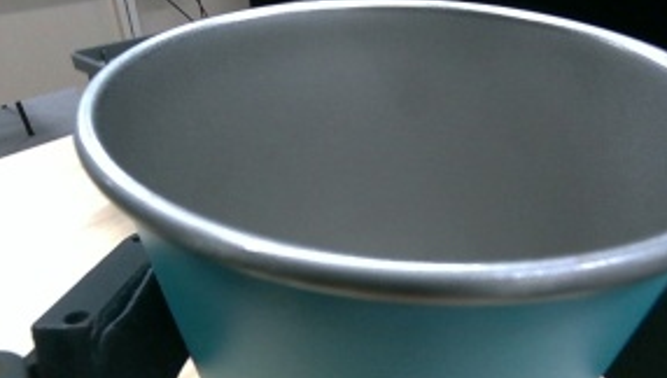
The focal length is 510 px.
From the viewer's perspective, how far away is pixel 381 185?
11.8 centimetres

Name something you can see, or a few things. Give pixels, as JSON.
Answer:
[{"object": "cup", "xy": [409, 376]}]

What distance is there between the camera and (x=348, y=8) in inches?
3.94

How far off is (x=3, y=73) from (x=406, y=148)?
1679mm

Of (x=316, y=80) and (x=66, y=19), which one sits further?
(x=66, y=19)

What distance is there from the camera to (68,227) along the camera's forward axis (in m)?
0.33

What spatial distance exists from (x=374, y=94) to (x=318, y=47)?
0.052 feet

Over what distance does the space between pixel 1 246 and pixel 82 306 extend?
30.1 cm

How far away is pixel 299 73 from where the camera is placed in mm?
101

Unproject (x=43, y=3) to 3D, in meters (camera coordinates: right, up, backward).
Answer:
(-0.828, 0.528, -1.477)

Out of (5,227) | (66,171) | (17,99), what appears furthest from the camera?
(17,99)

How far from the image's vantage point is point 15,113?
2.32 metres

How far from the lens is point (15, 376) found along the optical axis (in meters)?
0.06

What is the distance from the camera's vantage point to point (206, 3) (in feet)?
5.94

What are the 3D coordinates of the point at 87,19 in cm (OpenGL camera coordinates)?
(-74.9, 51.4, -157.3)

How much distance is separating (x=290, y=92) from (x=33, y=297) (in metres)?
0.24

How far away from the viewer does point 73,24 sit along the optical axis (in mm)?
1550

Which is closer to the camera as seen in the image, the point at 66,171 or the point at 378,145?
the point at 378,145
